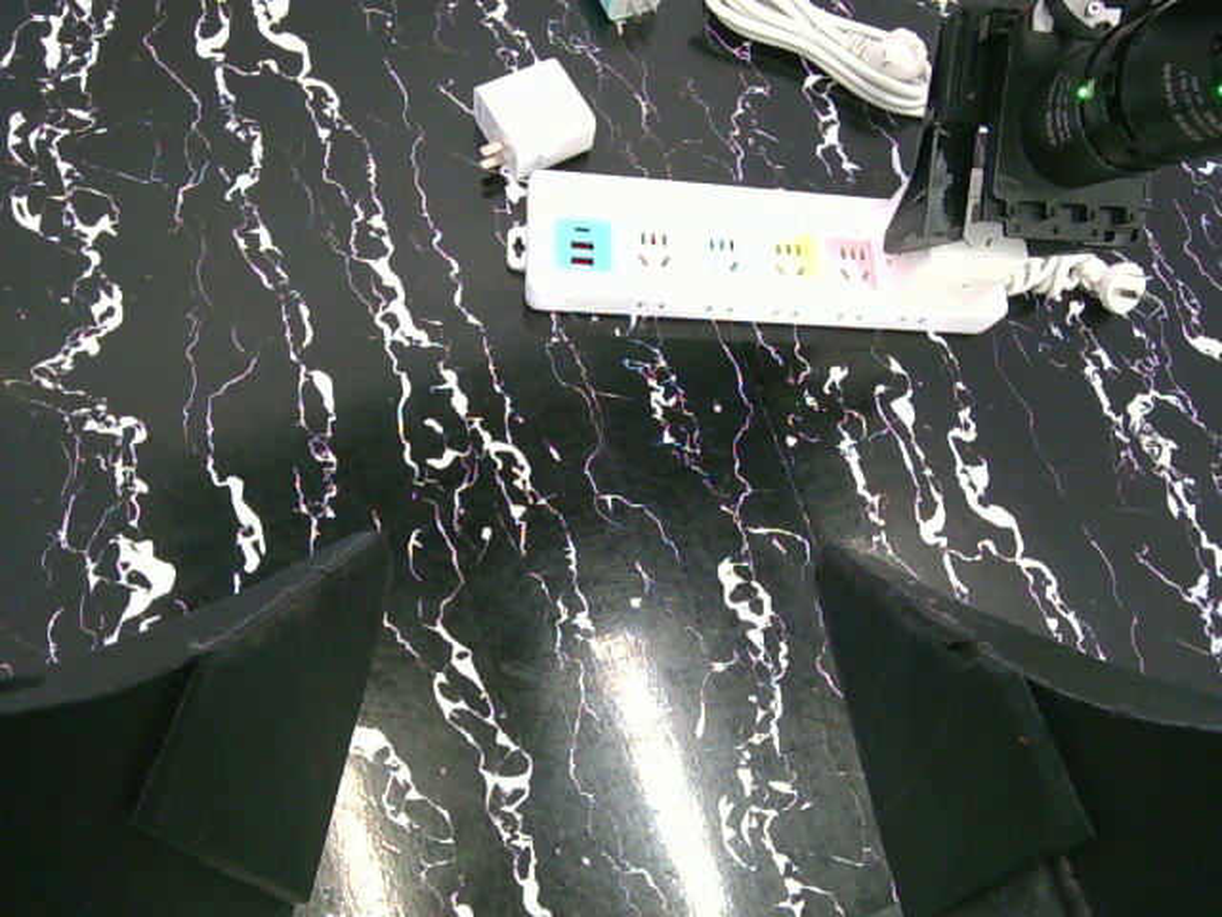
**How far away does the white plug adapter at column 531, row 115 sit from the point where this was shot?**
Depth: 44.3 cm.

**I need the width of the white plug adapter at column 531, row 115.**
Around 6.2 cm across.

